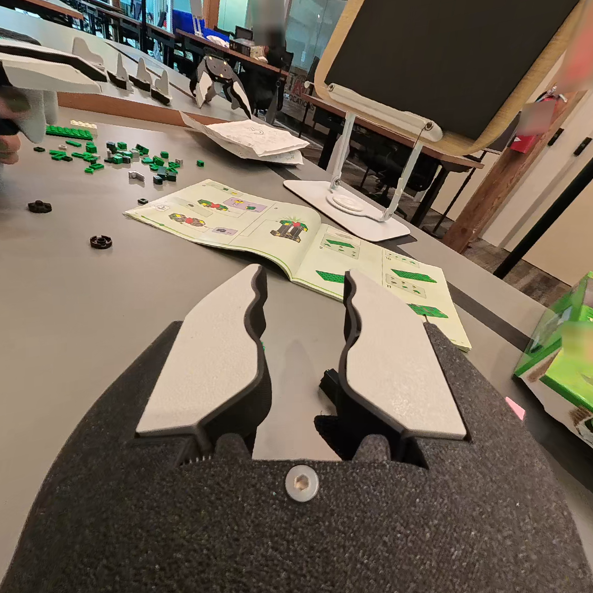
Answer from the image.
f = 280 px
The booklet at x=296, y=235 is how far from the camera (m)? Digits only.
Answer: 0.34
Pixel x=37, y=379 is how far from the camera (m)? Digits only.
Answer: 0.16
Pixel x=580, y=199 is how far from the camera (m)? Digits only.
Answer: 2.62
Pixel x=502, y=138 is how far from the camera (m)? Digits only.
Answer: 2.23
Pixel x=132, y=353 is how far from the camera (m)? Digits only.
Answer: 0.18
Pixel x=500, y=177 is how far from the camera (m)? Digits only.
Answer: 1.96
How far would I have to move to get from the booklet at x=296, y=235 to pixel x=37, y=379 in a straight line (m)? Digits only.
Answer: 0.26
